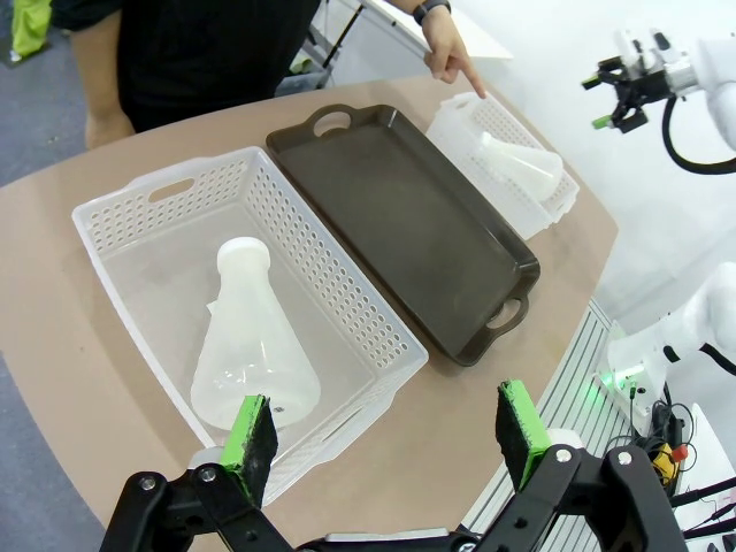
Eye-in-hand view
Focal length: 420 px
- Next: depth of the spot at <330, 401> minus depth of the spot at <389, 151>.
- Around -247 mm
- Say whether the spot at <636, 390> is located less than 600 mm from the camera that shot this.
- No
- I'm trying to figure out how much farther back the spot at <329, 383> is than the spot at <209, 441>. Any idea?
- Around 137 mm
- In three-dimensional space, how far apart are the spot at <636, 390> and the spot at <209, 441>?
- Around 944 mm
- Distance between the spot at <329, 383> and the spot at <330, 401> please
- Around 19 mm
